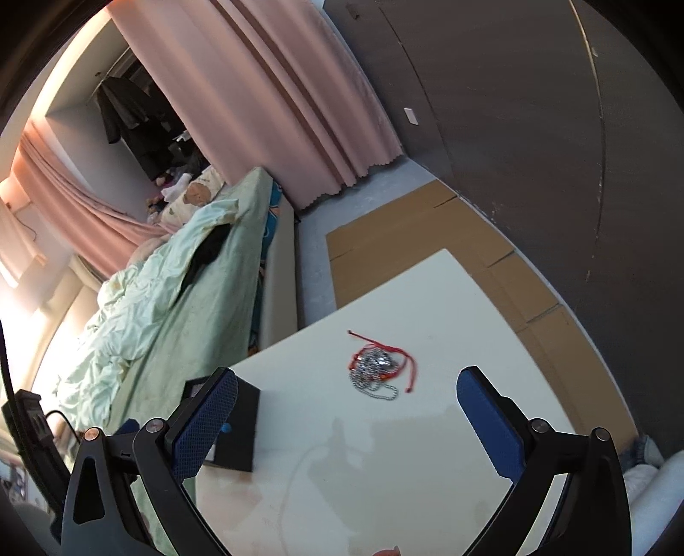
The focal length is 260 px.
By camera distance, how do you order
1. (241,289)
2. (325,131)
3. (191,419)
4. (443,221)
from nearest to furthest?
(191,419) → (241,289) → (443,221) → (325,131)

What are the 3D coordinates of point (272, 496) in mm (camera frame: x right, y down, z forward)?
(-79, 219, 215)

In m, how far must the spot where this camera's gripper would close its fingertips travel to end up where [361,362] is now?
0.143

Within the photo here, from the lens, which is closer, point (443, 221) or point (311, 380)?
point (311, 380)

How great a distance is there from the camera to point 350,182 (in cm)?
150.8

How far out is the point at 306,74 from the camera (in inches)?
40.71

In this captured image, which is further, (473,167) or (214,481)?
(473,167)

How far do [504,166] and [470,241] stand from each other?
34.3 cm

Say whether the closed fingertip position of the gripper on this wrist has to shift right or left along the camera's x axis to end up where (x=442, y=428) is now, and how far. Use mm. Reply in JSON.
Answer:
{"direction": "right", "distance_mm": 81}

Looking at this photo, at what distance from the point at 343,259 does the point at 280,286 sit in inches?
14.77

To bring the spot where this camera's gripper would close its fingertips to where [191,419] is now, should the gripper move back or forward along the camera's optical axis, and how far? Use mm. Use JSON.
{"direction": "back", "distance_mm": 60}

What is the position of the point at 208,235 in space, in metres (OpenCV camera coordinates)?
(-0.447, -0.193, 0.763)

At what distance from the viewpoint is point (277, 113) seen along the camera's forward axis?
1.169 metres

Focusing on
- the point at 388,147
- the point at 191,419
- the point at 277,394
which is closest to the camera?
the point at 191,419

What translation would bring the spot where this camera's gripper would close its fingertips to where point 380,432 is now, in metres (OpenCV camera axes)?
(0.031, 0.090, 0.090)

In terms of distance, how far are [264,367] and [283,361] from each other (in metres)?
0.035

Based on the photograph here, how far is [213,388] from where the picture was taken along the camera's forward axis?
0.087m

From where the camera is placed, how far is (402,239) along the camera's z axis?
1.069 meters

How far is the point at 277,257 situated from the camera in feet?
3.265

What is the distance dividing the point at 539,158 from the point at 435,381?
55.0 centimetres

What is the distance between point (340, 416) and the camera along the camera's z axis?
9.79 inches

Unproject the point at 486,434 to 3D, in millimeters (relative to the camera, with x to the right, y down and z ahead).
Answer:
(50, 50, 75)

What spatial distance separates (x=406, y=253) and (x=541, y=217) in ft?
1.807

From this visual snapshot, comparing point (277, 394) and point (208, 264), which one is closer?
point (277, 394)

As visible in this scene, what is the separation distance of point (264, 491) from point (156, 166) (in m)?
2.377

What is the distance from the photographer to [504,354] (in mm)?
200

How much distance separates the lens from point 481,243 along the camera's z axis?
2.769 ft
